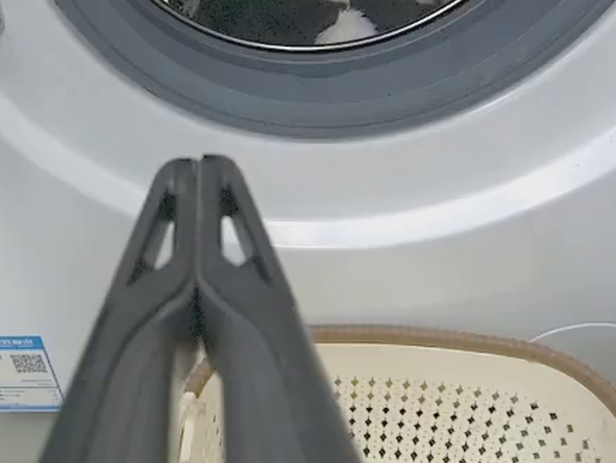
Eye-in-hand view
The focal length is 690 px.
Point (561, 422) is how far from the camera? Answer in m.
0.546 m
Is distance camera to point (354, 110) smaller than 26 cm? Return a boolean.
false
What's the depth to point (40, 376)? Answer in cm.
57.4 cm
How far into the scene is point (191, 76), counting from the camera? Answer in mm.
401 mm
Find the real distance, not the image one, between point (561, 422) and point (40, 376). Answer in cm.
40.2 cm
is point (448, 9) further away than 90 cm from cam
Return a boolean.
false
